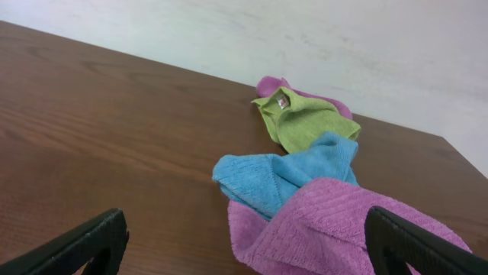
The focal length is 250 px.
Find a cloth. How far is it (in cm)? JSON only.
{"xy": [260, 179], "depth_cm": 28.5}
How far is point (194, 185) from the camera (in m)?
0.32
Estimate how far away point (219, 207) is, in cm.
30.1
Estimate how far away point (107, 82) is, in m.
0.47
